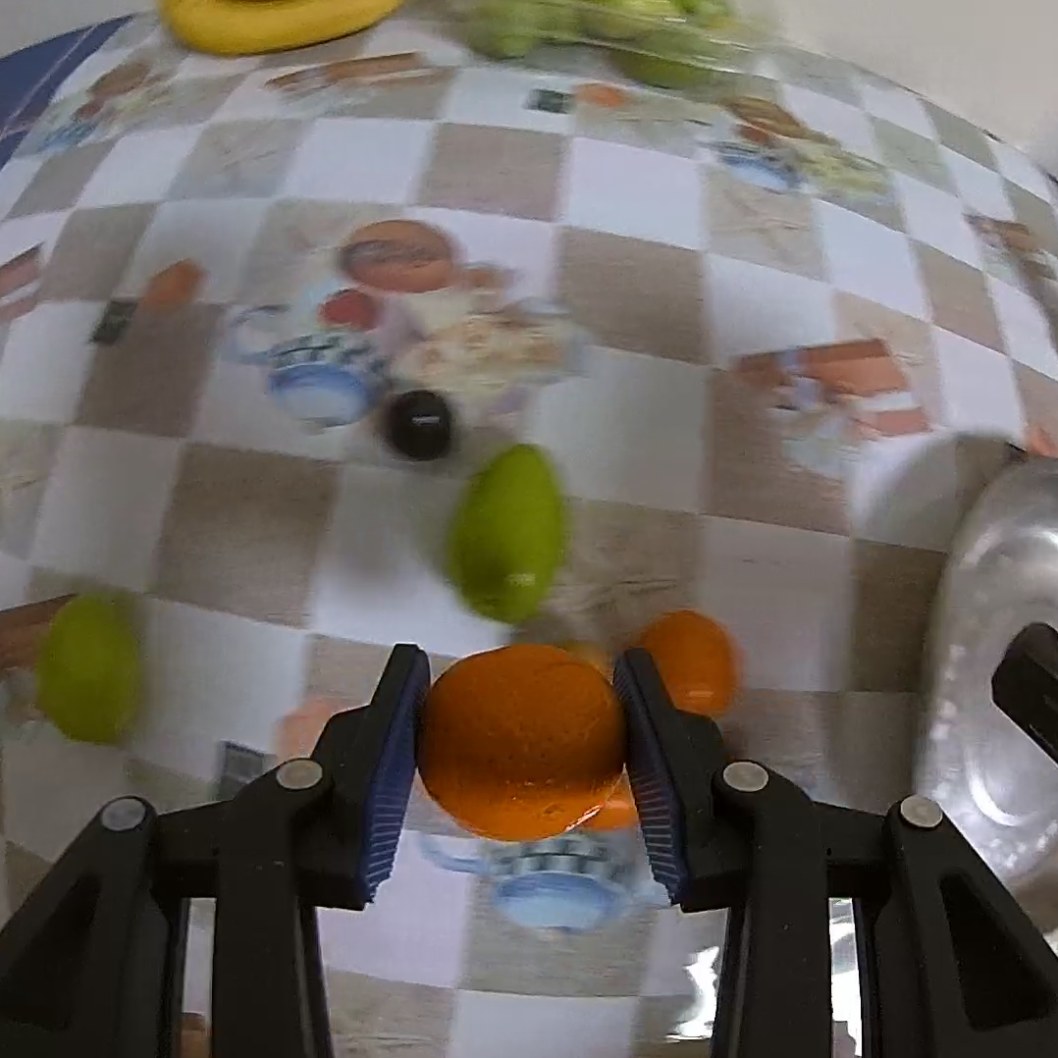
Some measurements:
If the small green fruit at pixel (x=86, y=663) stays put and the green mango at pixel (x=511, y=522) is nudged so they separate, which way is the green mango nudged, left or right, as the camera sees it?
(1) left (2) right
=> 2
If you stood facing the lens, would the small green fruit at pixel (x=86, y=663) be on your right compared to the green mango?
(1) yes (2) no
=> 1
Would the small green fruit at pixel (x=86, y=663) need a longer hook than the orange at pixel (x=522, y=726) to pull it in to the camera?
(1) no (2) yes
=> 2
